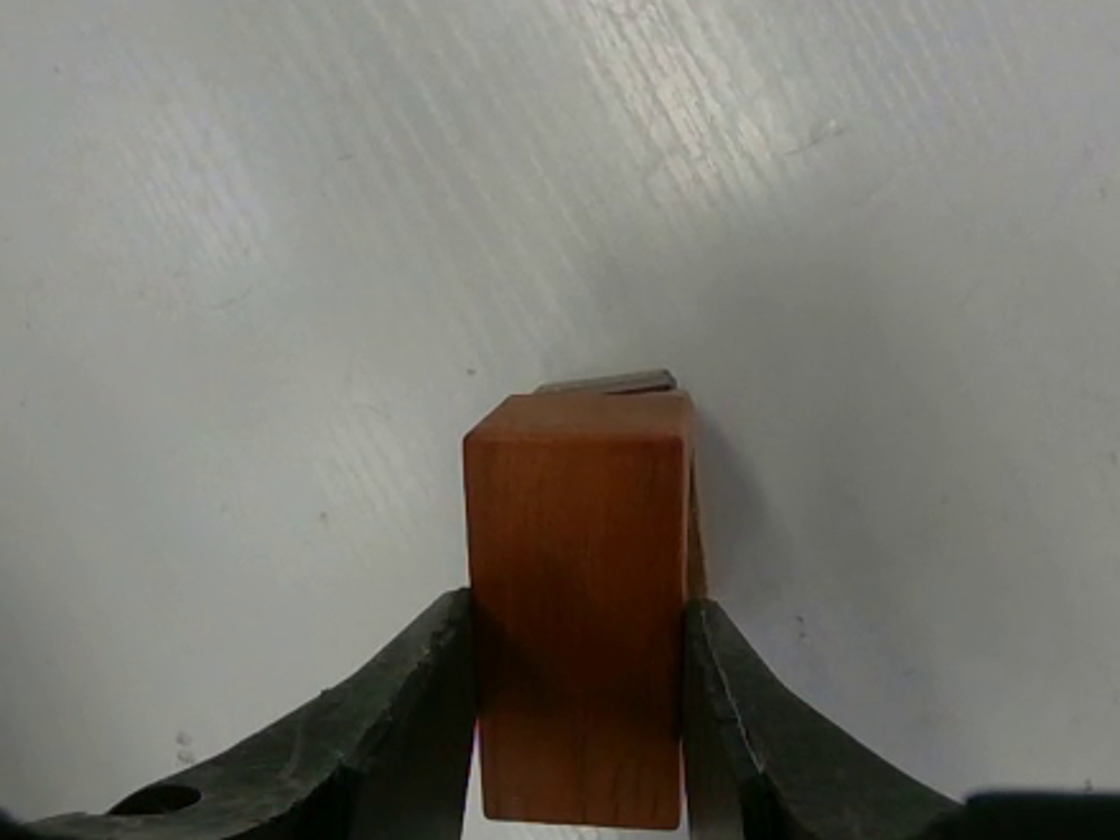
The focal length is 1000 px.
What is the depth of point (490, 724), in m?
0.14
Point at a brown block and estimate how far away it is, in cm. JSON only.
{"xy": [576, 474], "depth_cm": 13.3}
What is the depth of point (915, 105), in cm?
20.1
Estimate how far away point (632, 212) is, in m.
0.21
